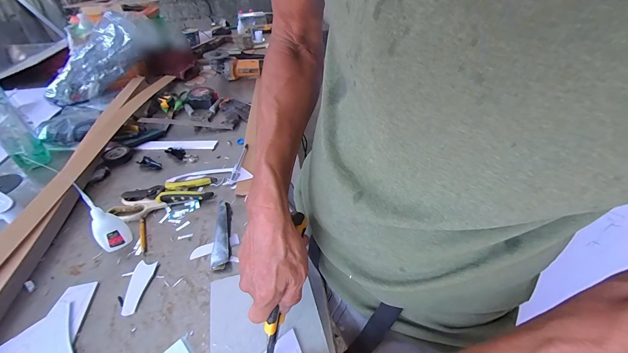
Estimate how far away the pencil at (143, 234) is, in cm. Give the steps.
Edges: (141, 218), (144, 254)
Actual size across the line of sight ≈ 6.1 cm
Size in pixels = √((144 - 141)² + (254 - 218)²) = 36 px
Focal length ≈ 280 px
Distance = focal length · actual size / size in pixels = 280 · 6.1 / 36 = 47.4 cm
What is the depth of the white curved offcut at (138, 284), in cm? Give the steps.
Edges: (148, 264), (121, 315)
Actual size across the line of sight ≈ 8.4 cm
Size in pixels = √((148 - 121)² + (315 - 264)²) = 58 px
Distance = focal length · actual size / size in pixels = 280 · 8.4 / 58 = 40.6 cm
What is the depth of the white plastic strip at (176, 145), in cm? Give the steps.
Edges: (140, 145), (216, 145)
Actual size across the line of sight ≈ 19.1 cm
Size in pixels = 216 - 140 = 76 px
Distance = focal length · actual size / size in pixels = 280 · 19.1 / 76 = 70.4 cm
